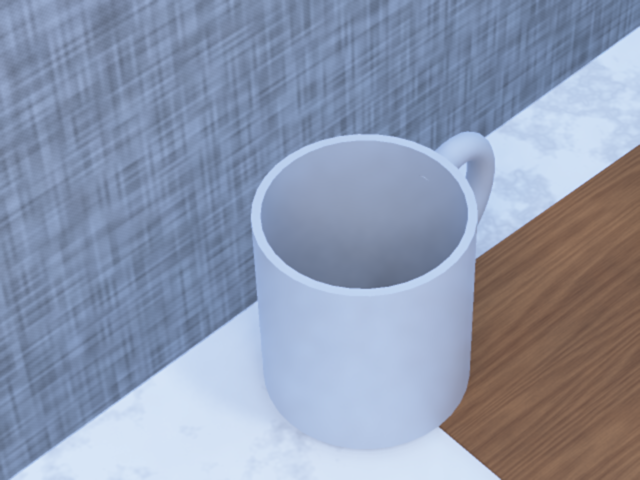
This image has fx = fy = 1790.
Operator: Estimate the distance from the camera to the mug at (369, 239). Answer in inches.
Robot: 24.6
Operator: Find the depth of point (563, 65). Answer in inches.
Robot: 43.8
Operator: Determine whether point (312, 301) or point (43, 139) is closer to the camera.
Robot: point (312, 301)
